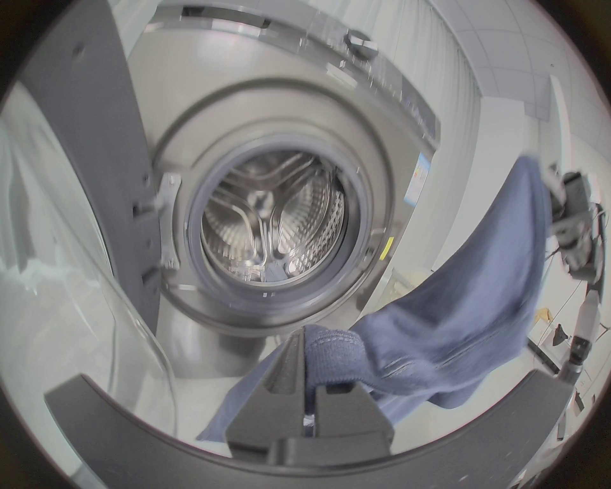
**Question:** what is distance of pixel (171, 180) to the camera
Use meters.
**Answer:** 0.163

**Question:** How far is pixel (435, 264) to pixel (298, 114), in meters?
**Answer:** 2.562

**Question:** Pixel (162, 223) and pixel (183, 123): which one is nearer to the camera?
**Answer:** pixel (183, 123)

**Question:** How far away from the viewer does pixel (435, 264) sit, in meters?
**Answer:** 1.930

